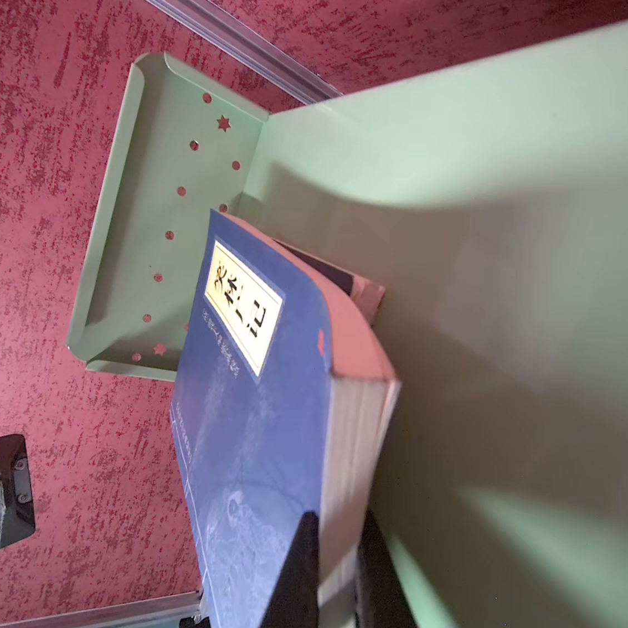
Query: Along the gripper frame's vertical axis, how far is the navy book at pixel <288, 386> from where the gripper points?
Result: up 2.0 cm
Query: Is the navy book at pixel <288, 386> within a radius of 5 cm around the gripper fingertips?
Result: yes
